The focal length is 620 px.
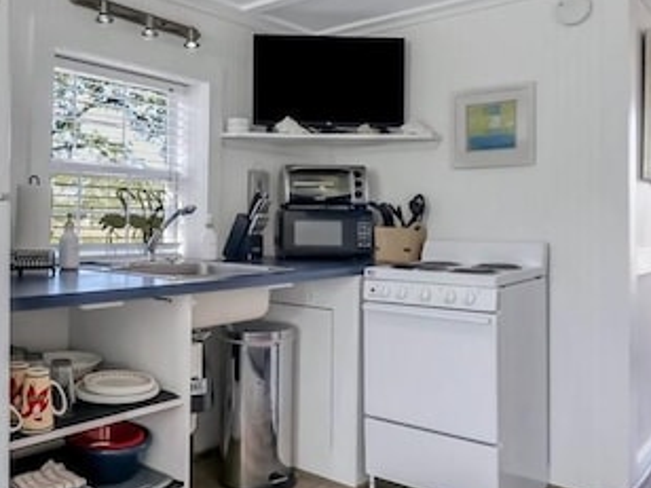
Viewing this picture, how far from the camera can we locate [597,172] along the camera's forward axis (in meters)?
2.85

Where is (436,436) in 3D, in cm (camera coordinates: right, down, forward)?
(41, 76, 261)

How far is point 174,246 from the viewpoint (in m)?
3.04

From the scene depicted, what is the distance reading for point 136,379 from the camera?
6.46 feet

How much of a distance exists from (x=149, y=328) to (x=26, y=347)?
1.85 feet

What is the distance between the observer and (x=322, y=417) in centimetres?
290

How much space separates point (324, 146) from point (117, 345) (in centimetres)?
185

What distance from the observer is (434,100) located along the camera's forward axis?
3.27 metres

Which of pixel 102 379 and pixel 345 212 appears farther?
pixel 345 212

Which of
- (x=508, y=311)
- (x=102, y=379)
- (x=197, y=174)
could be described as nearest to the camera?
(x=102, y=379)

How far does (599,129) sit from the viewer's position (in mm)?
2830

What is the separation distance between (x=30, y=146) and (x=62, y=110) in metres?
0.31

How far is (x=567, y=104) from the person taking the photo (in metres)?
2.90

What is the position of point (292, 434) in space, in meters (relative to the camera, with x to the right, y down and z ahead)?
(-0.17, 0.86, 2.88)

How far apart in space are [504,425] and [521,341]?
356 mm

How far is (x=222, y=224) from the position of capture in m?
3.17

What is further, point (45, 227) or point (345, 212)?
point (345, 212)

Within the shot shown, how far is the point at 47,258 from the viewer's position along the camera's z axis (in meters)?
2.13

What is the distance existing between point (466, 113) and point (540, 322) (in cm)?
103

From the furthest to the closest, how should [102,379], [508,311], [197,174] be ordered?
[197,174], [508,311], [102,379]

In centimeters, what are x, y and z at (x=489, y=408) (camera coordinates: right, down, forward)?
(58, 61, 249)

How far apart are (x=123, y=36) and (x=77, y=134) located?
475 mm

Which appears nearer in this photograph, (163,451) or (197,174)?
(163,451)
